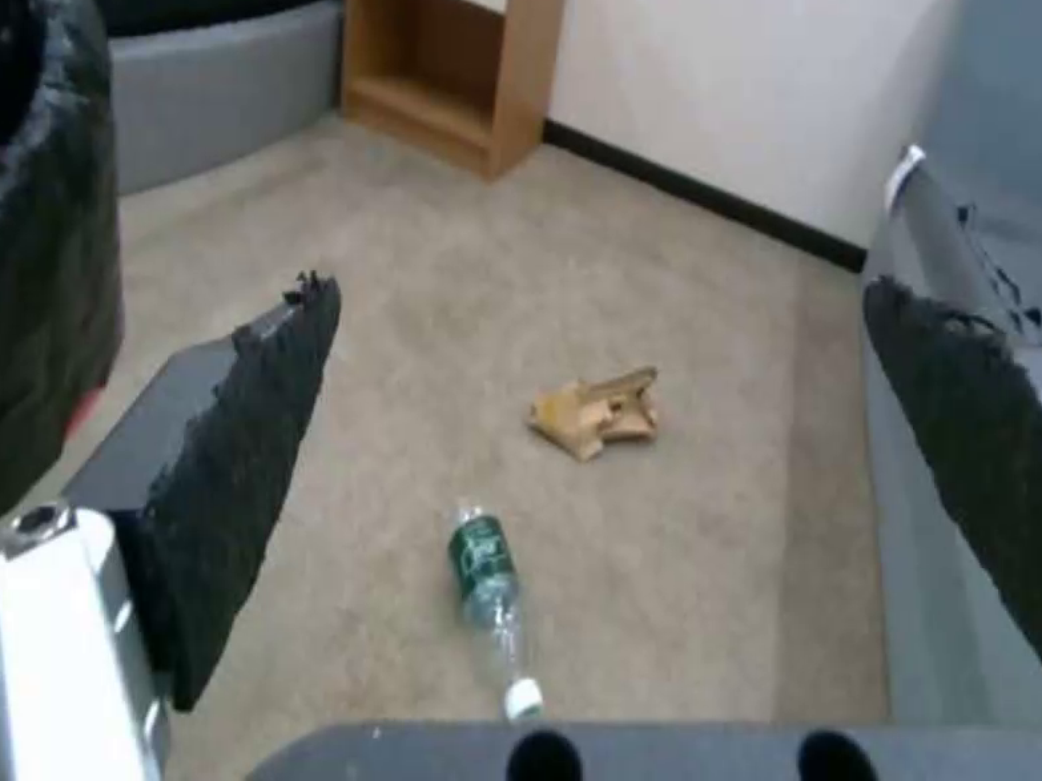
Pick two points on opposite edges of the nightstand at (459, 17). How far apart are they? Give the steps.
True size ≈ 50.1 cm
Endpoints: (345, 2), (560, 31)
Size in the image = √((560 - 345)² + (31 - 2)²) = 217 px
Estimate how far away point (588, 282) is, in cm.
121.0
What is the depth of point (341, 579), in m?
0.641
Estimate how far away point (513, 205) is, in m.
1.377
